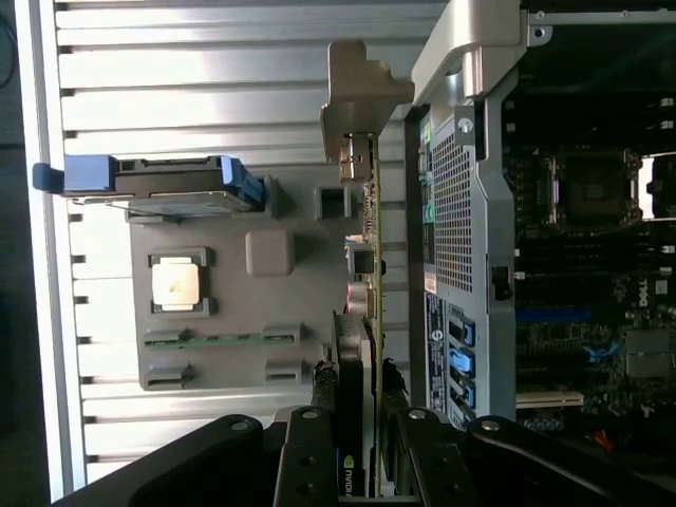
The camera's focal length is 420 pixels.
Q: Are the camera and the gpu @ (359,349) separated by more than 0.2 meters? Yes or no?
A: No
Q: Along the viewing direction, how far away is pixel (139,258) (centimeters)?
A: 39.5 centimeters
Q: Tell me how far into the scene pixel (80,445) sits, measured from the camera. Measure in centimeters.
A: 41.1 centimeters
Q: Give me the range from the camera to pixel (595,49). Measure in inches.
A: 11.1 inches
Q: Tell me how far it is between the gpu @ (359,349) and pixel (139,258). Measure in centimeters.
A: 32.3 centimeters
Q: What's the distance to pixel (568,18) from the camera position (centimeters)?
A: 23.8 centimeters
